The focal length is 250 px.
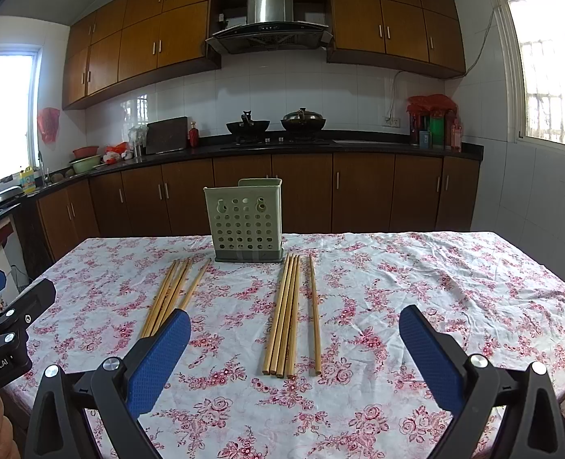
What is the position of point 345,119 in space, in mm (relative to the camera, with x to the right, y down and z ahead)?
(513, -910, 1896)

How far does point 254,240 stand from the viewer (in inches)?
17.54

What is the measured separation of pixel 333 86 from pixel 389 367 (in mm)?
2080

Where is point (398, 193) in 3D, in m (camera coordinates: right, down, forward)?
(0.765, -0.246, 1.534)

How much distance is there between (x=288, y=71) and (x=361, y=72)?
23.95 inches

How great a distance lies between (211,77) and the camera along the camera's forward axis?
5.902 feet

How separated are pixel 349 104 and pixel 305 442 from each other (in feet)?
7.054

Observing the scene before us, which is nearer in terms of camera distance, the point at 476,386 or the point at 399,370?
the point at 476,386

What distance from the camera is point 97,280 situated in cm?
39.5

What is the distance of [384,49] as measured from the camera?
134.5 cm

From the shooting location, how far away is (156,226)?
1684 mm

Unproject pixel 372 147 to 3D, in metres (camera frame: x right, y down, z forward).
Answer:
(0.560, -0.522, 1.452)

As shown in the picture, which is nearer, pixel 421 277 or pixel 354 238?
pixel 421 277

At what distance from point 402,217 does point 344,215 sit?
41.9cm

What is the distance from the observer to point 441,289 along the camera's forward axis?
33.9 centimetres

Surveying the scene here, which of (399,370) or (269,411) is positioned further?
(399,370)

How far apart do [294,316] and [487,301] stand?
311 millimetres

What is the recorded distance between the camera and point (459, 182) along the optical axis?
4.815 ft

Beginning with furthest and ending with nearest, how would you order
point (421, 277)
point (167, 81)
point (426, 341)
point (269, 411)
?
point (167, 81), point (421, 277), point (269, 411), point (426, 341)

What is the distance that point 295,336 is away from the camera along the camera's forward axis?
0.917ft

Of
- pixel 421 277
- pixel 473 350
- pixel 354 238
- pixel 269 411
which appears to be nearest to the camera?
pixel 269 411

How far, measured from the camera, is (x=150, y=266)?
448mm

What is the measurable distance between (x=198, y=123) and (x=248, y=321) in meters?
2.049
